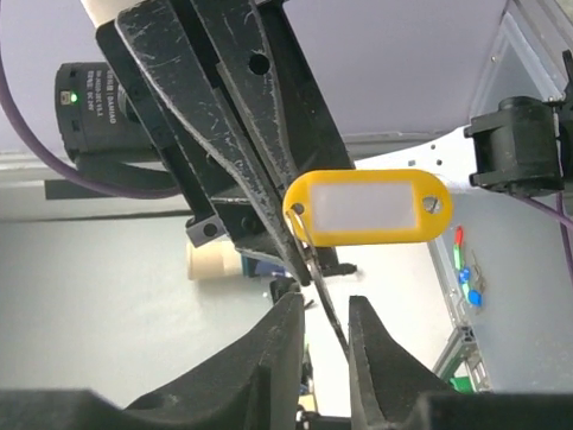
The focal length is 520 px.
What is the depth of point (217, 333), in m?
2.953
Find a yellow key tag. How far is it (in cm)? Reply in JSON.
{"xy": [358, 207], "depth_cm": 14.9}
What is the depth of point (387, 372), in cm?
8.5
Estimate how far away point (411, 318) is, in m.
2.746
